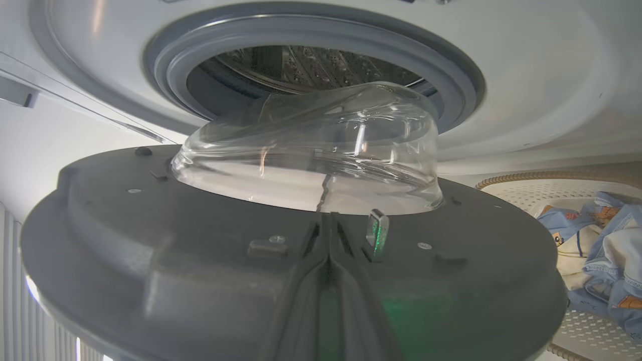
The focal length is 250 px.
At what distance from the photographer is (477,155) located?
0.369 meters

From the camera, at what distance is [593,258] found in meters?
0.327

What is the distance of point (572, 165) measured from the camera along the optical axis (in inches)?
12.37

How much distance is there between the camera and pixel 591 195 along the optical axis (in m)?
0.340

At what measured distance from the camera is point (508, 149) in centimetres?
30.8

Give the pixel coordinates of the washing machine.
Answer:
(526, 75)

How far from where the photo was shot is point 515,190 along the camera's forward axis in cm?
41.9

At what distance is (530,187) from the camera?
0.407 metres

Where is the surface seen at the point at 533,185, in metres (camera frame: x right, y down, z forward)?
(0.354, 0.008, 0.400)

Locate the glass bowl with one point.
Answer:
(311, 155)

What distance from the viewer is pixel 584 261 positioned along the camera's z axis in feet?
1.113
